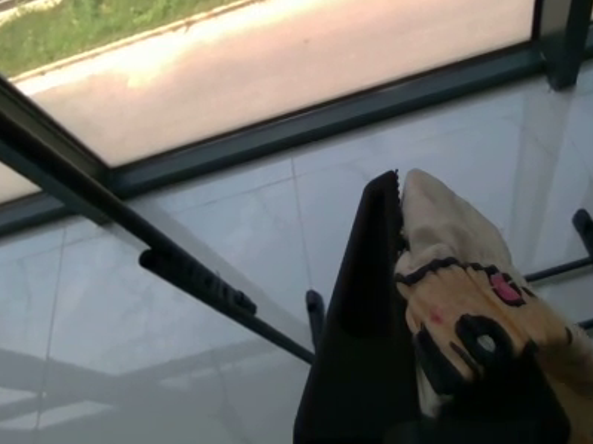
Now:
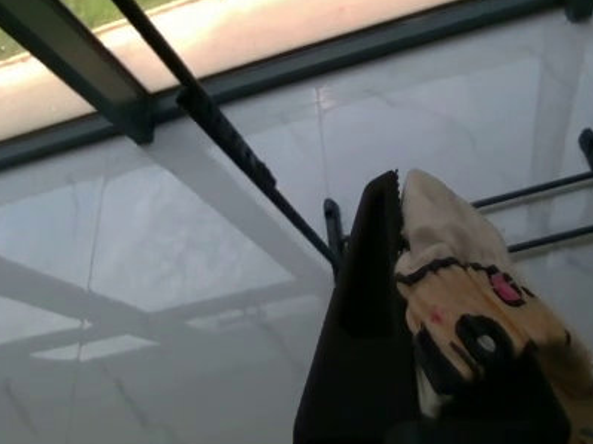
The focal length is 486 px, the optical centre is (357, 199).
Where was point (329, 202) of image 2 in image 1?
[311, 294]
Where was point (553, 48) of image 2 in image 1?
[536, 119]
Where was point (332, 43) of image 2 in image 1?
[307, 113]
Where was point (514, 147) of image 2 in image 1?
[503, 226]
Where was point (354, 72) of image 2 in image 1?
[332, 143]
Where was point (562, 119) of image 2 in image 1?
[549, 196]
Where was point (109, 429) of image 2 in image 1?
out of view
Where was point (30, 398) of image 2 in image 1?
out of view
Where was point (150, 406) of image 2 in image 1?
out of view
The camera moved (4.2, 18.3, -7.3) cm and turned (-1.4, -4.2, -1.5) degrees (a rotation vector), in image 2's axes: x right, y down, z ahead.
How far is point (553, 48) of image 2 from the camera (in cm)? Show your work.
Same point in image 1: (536, 119)
Lens distortion: small
With the camera's turn undone = (536, 119) rotated by (1.4, 4.2, 1.5) degrees = (581, 109)
Disparity in y = 109 − 48 = 61 px
Pixels from centre = 109 − 199 = -90 px
Depth = (focal length × move down − pixels from centre × move ahead) ÷ disparity = (486 × 18.3 − (-90) × (-7.3)) ÷ 61 = (8893.8 − 657) ÷ 61 = 8236.8 ÷ 61 = 135.0 cm
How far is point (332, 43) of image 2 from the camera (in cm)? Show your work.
Same point in image 1: (307, 113)
Lens distortion: small
With the camera's turn undone = (307, 113) rotated by (1.4, 4.2, 1.5) degrees = (345, 100)
Disparity in y = 100 − 43 = 57 px
Pixels from centre = 100 − 199 = -99 px
Depth = (focal length × move down − pixels from centre × move ahead) ÷ disparity = (486 × 18.3 − (-99) × (-7.3)) ÷ 57 = (8893.8 − 722.7) ÷ 57 = 8171.1 ÷ 57 = 143.4 cm
